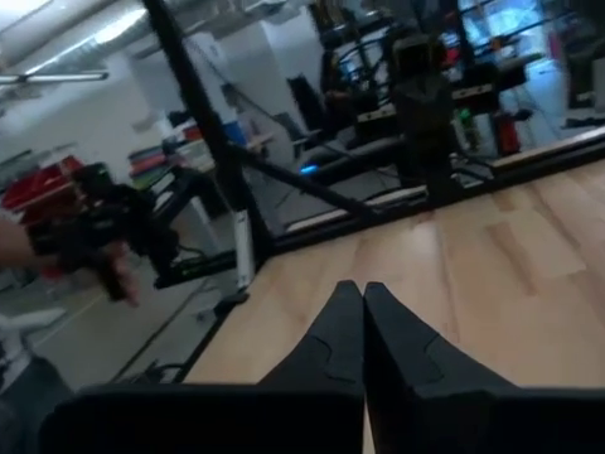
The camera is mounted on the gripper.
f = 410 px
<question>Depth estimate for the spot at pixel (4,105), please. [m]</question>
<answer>approx. 3.565 m</answer>
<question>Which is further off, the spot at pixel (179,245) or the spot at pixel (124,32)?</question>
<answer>the spot at pixel (124,32)</answer>
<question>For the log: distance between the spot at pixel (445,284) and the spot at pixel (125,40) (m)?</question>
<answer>approx. 4.026 m</answer>
